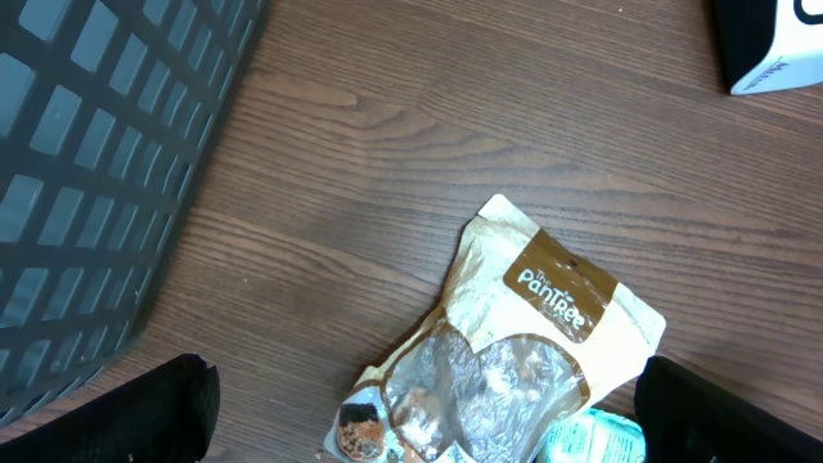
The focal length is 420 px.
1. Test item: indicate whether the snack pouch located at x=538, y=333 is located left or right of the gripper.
Should be right.
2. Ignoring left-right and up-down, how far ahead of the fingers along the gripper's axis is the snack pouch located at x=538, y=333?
The snack pouch located at x=538, y=333 is 15.6 cm ahead.
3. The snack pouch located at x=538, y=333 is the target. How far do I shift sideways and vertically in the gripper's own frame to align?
You'd move 8.6 cm right and 11.6 cm down.
